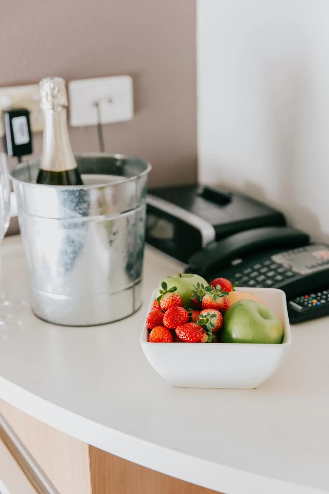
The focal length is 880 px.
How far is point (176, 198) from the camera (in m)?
1.51
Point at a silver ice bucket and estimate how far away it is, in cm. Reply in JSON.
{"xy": [85, 239], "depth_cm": 118.6}
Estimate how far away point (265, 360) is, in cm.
104.8
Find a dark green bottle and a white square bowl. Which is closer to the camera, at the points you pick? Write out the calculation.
Dark green bottle: at (56, 137), depth ~ 123.3 cm
White square bowl: at (222, 355), depth ~ 104.9 cm
Comparison: 104.9 < 123.3
Closer to the camera: white square bowl
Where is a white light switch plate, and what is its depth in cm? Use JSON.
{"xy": [105, 98], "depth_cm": 153.0}
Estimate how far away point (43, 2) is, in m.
1.44
